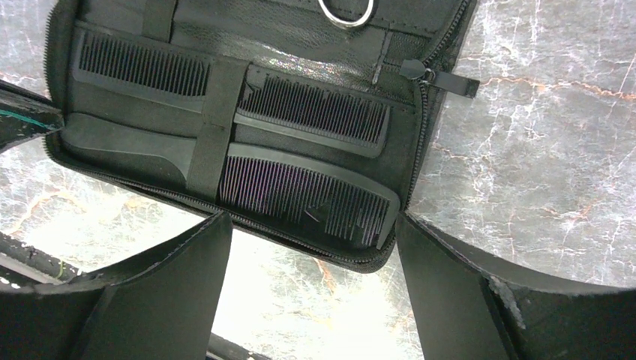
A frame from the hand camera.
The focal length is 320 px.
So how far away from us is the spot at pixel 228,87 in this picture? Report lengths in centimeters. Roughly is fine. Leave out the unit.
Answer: 17
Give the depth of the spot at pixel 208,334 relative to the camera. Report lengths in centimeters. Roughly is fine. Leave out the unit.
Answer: 12
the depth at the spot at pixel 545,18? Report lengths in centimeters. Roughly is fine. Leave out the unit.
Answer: 15
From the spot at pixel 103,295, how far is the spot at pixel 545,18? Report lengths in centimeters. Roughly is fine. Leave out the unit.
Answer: 20
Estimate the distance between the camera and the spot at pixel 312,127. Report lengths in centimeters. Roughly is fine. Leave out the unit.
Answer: 17
